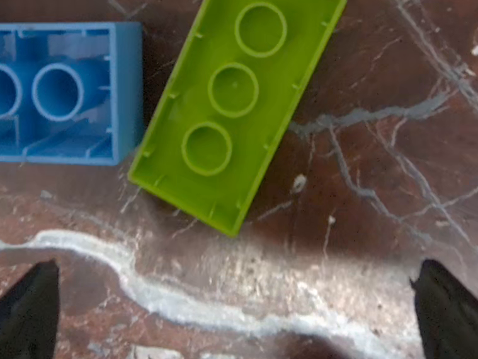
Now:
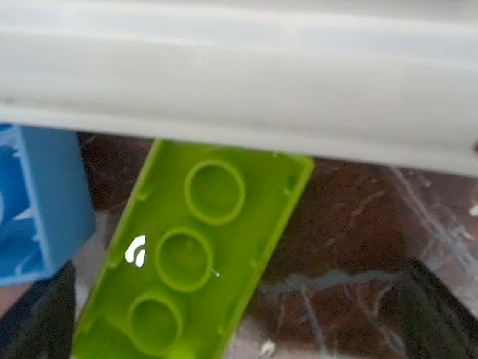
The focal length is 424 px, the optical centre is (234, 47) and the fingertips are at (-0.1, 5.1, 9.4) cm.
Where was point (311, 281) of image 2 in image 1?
[337, 120]
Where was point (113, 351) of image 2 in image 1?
[171, 174]
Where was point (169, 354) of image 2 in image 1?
[219, 173]
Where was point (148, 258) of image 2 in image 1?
[203, 90]
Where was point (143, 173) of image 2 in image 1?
[199, 14]
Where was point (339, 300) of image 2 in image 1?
[361, 134]
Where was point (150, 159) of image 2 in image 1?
[206, 0]
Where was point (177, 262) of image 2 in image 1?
[226, 96]
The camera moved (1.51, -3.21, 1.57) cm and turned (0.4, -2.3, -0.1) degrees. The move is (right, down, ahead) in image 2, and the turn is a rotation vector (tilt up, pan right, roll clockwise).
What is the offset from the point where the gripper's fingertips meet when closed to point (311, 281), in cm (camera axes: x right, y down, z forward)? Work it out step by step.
In image 1: (337, 120)
Lens distortion: small
With the camera's turn undone = (337, 120) rotated by (-0.4, 2.3, 0.1) degrees = (355, 124)
Disparity in y = 124 - 281 = -157 px
Pixels from centre = 124 - 47 = 77 px
Depth = (focal length * move down - pixels from centre * move ahead) / disparity = (424 * (-3.21) - 77 * 1.57) / (-157) = (-1361.04 - 120.89) / (-157) = -1481.93 / (-157) = 9.4 cm
Right of the camera: about 1.7 cm
Down from the camera: about 4.9 cm
From the fingertips = (right, down, depth) - fingertips = (1.7, 4.9, 9.4) - (-0.1, 5.1, 9.4) = (1.8, -0.2, 0.0) cm
Would closing now pinch that exact spot? yes
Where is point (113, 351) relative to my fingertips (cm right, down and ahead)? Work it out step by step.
In image 1: (171, 174)
Lens distortion: small
With the camera's turn undone = (171, 174) rotated by (-0.4, 2.3, 0.1) degrees = (188, 176)
Disparity in y = 176 - 351 = -175 px
Pixels from centre = 176 - 47 = 129 px
Depth = (focal length * move down - pixels from centre * move ahead) / disparity = (424 * (-3.21) - 129 * 1.57) / (-175) = (-1361.04 - 202.53) / (-175) = -1563.57 / (-175) = 8.9 cm
Right of the camera: about -2.6 cm
Down from the camera: about 6.0 cm
From the fingertips = (right, down, depth) - fingertips = (-2.6, 6.0, 8.9) - (-0.1, 5.1, 9.4) = (-2.5, 0.9, -0.5) cm
Would closing now pinch that exact spot? maybe
